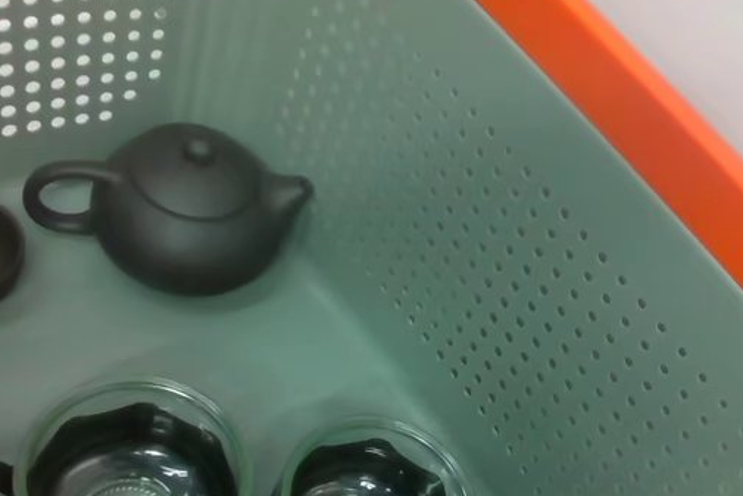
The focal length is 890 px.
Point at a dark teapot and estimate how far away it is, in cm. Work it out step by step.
Position in the image: (184, 225)
Edges: (123, 271), (202, 126)
Span in the image = √((202 − 123)² + (271 − 126)²) = 165 px
Actual span ≈ 7.1 cm
Depth = focal length × actual span / span in the image = 890 × 7.1 / 165 = 38.3 cm
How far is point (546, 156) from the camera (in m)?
0.307
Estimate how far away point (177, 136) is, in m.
0.383
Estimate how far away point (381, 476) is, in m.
0.363
